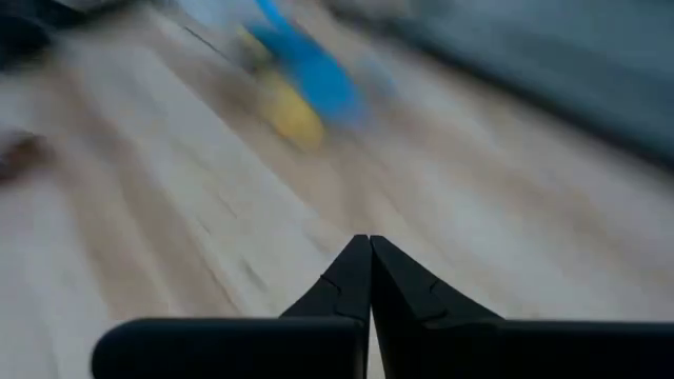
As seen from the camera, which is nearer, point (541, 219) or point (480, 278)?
point (480, 278)

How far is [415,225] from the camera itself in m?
0.283

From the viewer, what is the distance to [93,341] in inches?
10.04

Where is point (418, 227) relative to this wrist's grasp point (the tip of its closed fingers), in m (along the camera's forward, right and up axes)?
(0.173, 0.056, -0.011)

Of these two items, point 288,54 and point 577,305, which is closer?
point 577,305

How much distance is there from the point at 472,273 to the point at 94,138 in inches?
16.54

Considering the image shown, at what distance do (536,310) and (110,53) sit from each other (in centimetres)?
60.3

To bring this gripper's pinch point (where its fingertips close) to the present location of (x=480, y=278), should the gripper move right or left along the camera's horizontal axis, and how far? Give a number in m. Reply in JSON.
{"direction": "right", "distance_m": 0.096}

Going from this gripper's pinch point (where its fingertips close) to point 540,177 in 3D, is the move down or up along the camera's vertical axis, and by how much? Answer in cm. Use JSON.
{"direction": "up", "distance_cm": 3.1}

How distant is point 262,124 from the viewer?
37.1 centimetres

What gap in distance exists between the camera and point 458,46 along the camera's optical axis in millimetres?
411

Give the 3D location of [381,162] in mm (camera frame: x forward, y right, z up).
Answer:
(324, 42, 27)

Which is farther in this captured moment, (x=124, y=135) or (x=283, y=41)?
(x=283, y=41)

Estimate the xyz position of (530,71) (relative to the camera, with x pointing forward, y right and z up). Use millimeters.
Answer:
(375, 213, 133)

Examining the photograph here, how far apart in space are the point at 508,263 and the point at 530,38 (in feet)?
0.988

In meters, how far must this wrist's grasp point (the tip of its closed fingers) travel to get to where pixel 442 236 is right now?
0.183

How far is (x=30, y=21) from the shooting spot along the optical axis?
1.643 ft

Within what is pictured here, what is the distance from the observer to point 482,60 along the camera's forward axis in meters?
0.390

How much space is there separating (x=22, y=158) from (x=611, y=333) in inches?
19.30

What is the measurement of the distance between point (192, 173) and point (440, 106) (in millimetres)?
264

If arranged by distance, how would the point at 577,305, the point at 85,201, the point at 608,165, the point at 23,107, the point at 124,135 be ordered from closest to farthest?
the point at 577,305 → the point at 608,165 → the point at 85,201 → the point at 124,135 → the point at 23,107

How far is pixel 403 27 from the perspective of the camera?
0.442 metres

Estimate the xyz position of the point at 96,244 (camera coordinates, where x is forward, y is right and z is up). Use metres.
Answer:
(0.305, -0.216, -0.048)

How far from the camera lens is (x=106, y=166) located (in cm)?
36.0

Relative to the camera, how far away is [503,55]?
1.296 feet

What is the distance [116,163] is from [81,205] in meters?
0.055

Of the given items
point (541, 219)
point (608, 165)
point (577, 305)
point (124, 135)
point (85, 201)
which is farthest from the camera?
point (124, 135)
